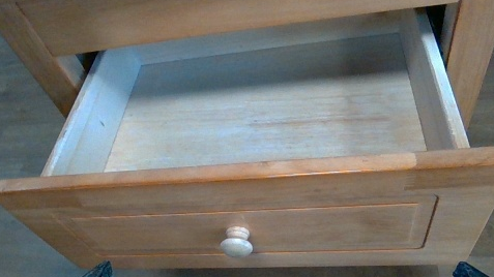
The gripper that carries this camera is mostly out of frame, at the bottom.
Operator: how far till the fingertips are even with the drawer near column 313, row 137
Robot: 30.7 centimeters.
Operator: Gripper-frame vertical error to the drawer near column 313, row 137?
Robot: Down: 10.3 centimeters.
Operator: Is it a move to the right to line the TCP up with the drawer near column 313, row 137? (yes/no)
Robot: Yes.
